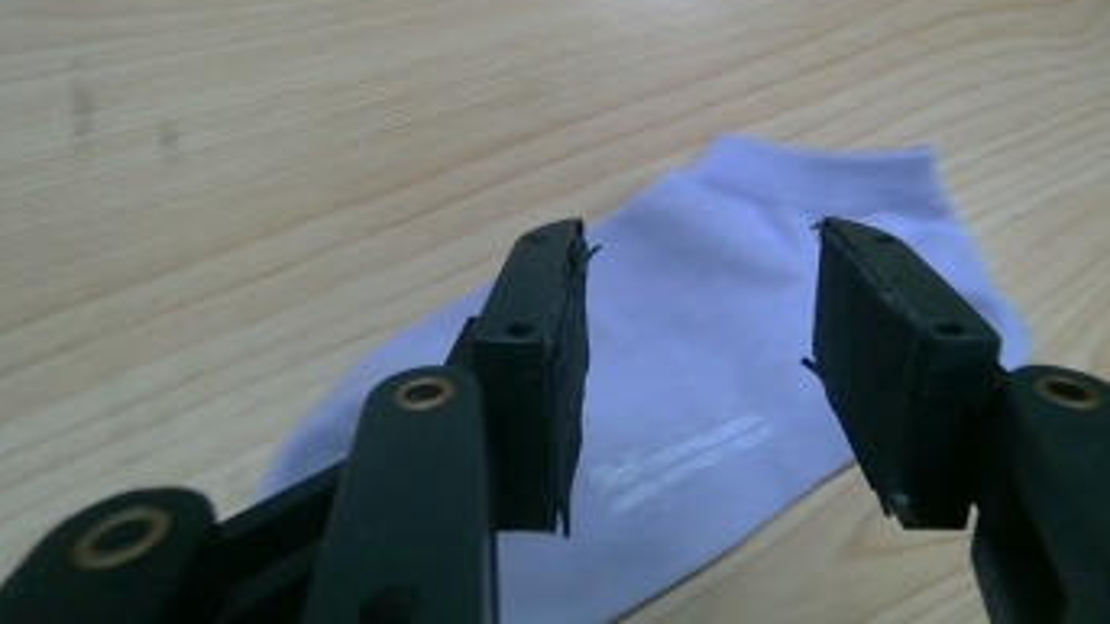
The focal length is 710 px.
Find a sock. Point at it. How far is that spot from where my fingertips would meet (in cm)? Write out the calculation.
Where the fingertips would meet: at (691, 283), depth ~ 11.4 cm
Sock: at (713, 438), depth ~ 16.1 cm
Forward = object depth - fingertip depth = 16.1 - 11.4 = 4.7 cm
Right of the fingertips ~ 0.9 cm
Down from the fingertips ~ 3.9 cm
Distance = sqrt(forward**2 + right**2 + down**2) = sqrt(4.7**2 + 0.9**2 + 3.9**2) = 6.2 cm
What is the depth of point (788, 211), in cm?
18.9
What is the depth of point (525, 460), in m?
0.075
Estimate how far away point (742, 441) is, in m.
0.161
